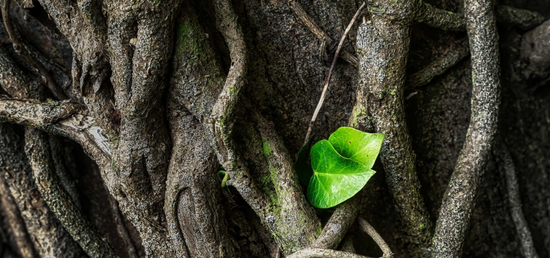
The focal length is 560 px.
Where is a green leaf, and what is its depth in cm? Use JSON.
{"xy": [334, 177], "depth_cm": 39.8}
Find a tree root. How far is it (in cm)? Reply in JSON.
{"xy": [391, 115], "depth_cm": 42.0}
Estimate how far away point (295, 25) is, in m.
0.442
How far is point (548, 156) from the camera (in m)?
0.550
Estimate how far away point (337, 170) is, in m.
0.396
